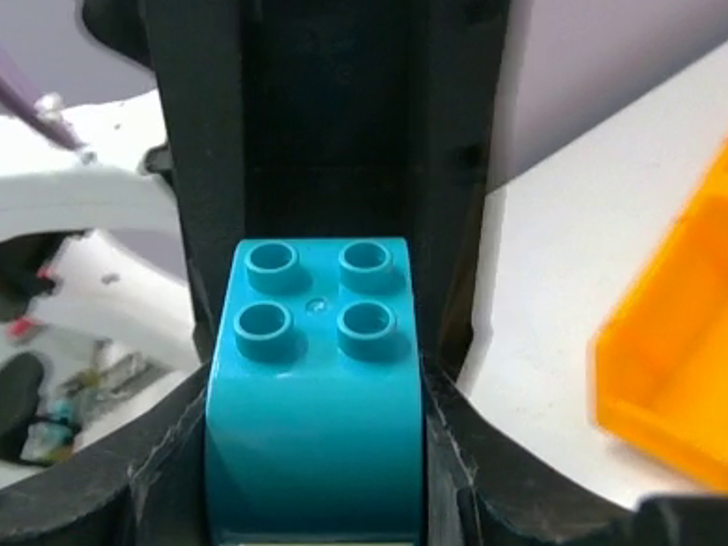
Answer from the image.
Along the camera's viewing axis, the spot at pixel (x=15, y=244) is 17.7 inches out.
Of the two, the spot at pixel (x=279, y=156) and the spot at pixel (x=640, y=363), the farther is the spot at pixel (x=640, y=363).
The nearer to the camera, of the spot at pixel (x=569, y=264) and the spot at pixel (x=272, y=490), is the spot at pixel (x=272, y=490).
